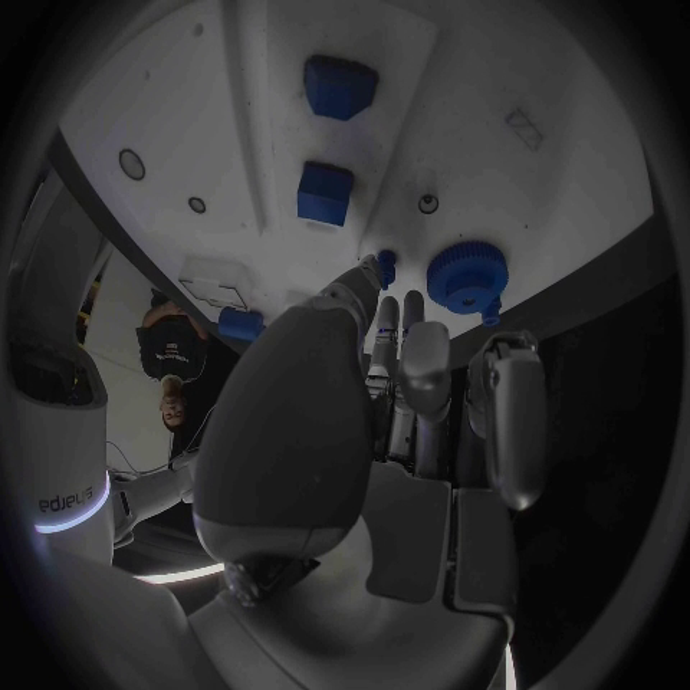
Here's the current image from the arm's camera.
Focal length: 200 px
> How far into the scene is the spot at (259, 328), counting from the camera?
Approximately 252 mm
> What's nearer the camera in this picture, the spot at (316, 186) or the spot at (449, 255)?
The spot at (316, 186)
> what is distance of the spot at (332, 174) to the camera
Approximately 72 mm
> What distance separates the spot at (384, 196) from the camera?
Approximately 90 mm
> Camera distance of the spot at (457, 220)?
Approximately 93 mm
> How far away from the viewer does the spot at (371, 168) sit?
Approximately 71 mm
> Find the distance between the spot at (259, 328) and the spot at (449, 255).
Approximately 238 mm
